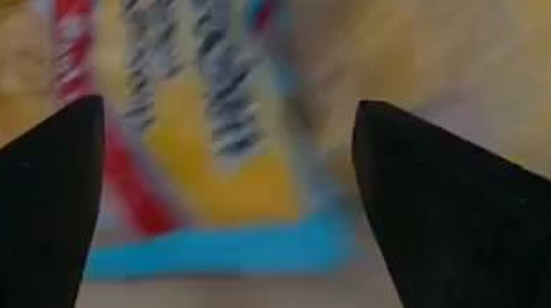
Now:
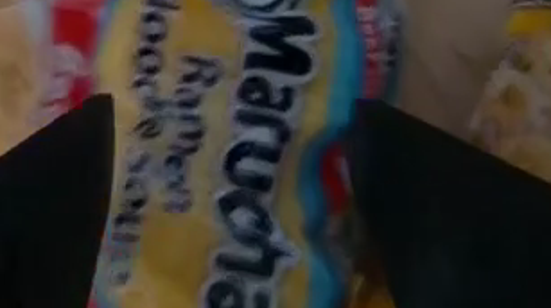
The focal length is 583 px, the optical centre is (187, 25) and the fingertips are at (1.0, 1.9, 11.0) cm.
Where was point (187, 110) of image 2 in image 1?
[164, 13]
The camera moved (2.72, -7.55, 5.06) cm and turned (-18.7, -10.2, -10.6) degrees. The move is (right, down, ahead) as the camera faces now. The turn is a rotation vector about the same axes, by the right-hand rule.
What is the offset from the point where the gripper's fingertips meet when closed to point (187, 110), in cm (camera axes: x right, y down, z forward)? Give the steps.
In image 1: (164, 13)
Lens distortion: small
With the camera's turn undone = (164, 13) rotated by (18.7, 10.2, 10.6) degrees = (292, -181)
Shift in y = -181 - 110 = -291 px
Pixels from centre = -181 - 25 = -206 px
Depth = (focal length * move down - pixels from centre * move ahead) / shift = (583 * (-7.55) - (-206) * 5.06) / (-291) = (-4401.65 - (-1042.36)) / (-291) = -3359.29 / (-291) = 11.5 cm
Right of the camera = (x - centre x) * depth / focal length = (187 - 187) * 11.5 / 583 = 0.0 cm
Down from the camera = (y - centre y) * depth / focal length = (110 - 25) * 11.5 / 583 = 1.7 cm
Offset = (right, down, depth) - fingertips = (0.0, 1.7, 11.5) - (1.0, 1.9, 11.0) = (-1.0, -0.2, 0.5) cm
Would closing now pinch that exact spot? maybe
